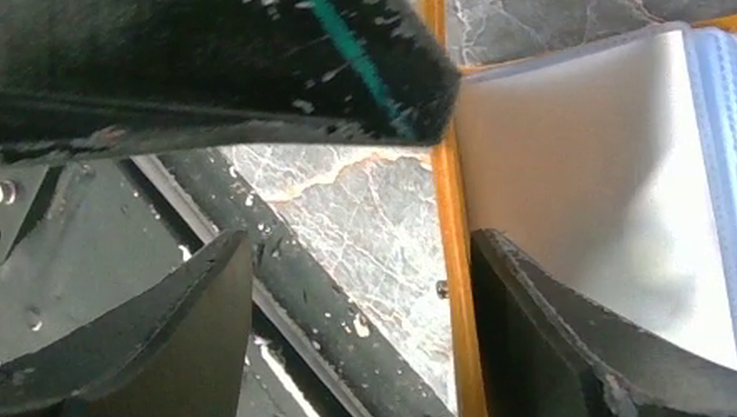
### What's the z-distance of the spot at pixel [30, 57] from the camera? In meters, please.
0.083

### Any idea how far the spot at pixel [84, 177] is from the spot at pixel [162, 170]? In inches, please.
1.4

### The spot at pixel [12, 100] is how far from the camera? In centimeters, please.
8.4

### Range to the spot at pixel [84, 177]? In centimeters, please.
28.0

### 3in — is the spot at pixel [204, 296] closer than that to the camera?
no

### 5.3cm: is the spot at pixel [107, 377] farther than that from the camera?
yes

